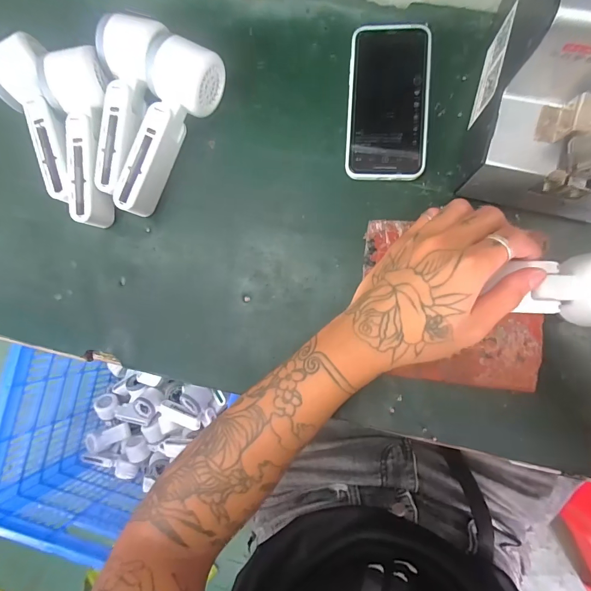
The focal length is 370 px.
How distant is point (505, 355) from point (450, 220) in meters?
0.12

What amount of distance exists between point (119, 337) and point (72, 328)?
0.05 meters

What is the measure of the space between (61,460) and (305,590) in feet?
2.76

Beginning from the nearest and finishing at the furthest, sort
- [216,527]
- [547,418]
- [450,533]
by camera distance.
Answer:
[216,527]
[547,418]
[450,533]

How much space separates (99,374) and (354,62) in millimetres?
1002

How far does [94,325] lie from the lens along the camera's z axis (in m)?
0.38

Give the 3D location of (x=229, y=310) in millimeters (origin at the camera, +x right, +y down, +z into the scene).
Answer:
(-65, 15, 369)

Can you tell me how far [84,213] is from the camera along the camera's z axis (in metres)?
0.35

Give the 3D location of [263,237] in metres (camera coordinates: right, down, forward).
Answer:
(-0.032, -0.057, 0.367)

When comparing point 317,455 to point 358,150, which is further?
point 317,455

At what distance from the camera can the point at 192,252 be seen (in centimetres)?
37.6

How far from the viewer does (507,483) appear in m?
0.46

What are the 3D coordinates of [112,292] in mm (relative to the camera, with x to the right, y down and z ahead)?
(-187, -3, 380)

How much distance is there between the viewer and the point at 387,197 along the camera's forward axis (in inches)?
14.07

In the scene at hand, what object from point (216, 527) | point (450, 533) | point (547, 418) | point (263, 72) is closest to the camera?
point (216, 527)

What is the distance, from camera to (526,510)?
0.45 m

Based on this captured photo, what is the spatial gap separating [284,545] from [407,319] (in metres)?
0.32

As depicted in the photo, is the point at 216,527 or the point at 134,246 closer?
the point at 216,527

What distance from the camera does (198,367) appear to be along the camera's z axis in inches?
14.33

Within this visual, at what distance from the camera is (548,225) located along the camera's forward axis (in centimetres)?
35.3

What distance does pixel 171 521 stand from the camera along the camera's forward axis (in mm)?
283

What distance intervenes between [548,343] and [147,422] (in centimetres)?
90.5
